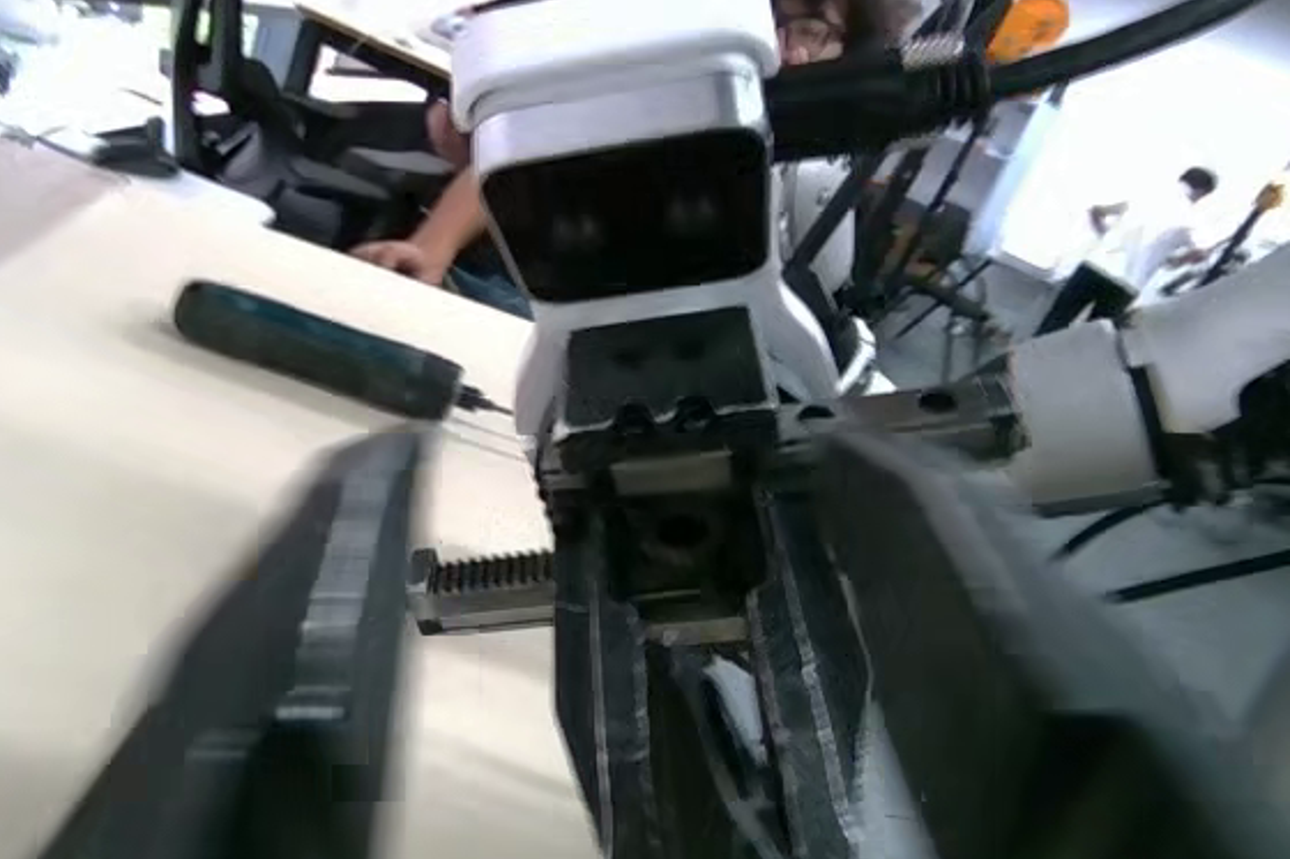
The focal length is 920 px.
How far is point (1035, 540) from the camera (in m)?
0.075
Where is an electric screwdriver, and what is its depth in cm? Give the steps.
Pixel: (397, 378)
Opposite edges: (175, 303), (489, 409)
Size in the image = √((489 − 175)² + (409 − 303)²) = 331 px
Real size ≈ 19.3 cm
Depth = focal length × real size / size in the image = 920 × 19.3 / 331 = 53.6 cm
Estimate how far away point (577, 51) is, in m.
0.123
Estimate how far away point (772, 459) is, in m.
0.142
